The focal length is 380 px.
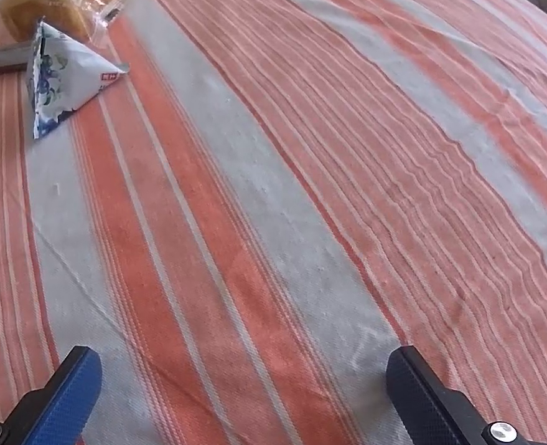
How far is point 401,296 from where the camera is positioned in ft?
0.424

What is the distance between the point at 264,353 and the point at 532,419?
106 mm

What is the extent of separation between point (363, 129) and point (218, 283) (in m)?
0.099

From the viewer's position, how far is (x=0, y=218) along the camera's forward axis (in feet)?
0.453

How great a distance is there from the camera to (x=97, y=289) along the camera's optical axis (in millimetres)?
124

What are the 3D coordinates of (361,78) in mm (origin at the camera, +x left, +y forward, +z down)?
(-49, 197, -79)

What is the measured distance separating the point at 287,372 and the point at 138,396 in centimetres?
4.8

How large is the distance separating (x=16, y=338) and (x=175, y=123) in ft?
0.381

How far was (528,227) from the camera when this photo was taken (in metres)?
0.149

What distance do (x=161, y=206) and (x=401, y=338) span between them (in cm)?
10.1

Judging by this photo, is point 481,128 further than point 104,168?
Yes

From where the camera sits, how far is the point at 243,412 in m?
0.106

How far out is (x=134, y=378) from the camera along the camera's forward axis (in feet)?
0.357

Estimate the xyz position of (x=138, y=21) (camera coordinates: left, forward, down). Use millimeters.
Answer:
(90, 228, -141)

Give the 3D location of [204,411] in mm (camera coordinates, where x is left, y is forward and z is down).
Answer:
(20, 105, 57)

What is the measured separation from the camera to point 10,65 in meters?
0.192

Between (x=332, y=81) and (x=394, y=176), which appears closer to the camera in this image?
(x=394, y=176)

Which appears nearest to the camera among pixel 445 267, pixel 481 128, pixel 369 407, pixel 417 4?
pixel 369 407

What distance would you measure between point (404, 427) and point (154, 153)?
5.68 inches

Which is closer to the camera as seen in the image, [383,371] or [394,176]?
[383,371]

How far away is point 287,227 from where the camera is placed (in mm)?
142

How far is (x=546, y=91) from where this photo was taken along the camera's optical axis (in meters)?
0.217

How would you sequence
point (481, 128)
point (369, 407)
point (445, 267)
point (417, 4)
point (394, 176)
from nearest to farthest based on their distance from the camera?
point (369, 407), point (445, 267), point (394, 176), point (481, 128), point (417, 4)
